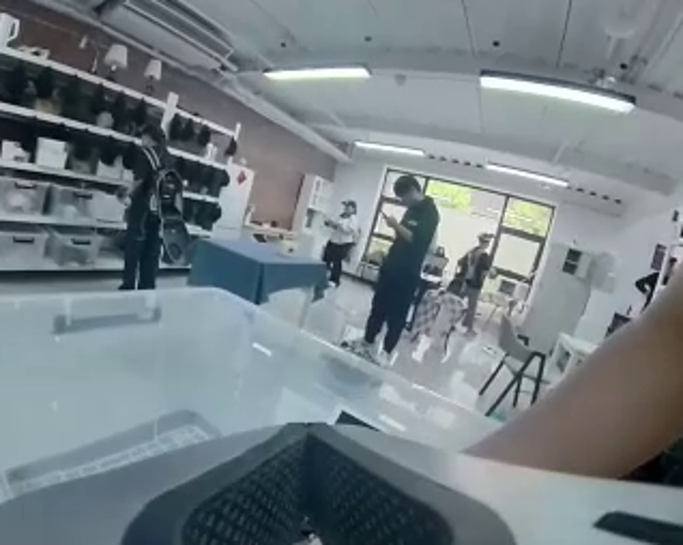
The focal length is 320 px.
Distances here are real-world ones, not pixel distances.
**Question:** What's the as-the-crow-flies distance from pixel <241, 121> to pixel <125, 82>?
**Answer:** 1.81 m

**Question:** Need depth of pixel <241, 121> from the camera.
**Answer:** 4.26 m

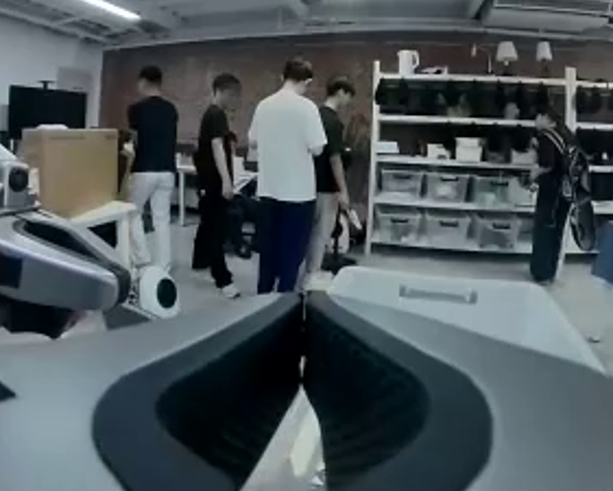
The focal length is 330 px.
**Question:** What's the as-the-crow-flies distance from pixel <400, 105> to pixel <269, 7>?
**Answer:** 2.21 m

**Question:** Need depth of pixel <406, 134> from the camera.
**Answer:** 3.27 m

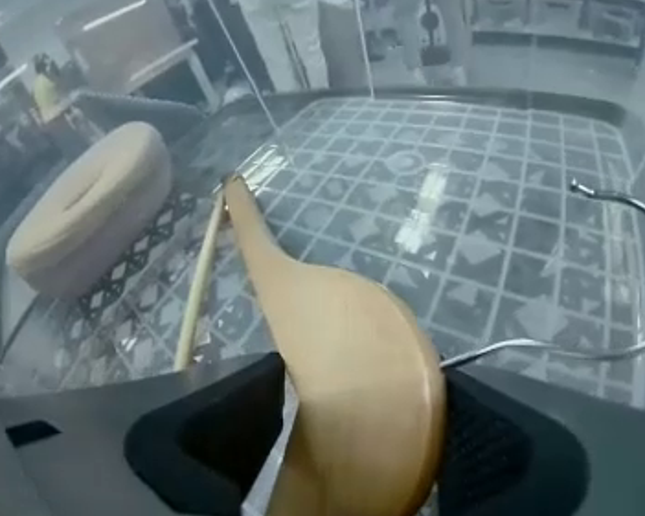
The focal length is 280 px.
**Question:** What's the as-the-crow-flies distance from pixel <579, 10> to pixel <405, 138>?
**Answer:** 0.20 m

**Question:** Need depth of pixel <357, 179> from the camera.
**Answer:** 0.24 m

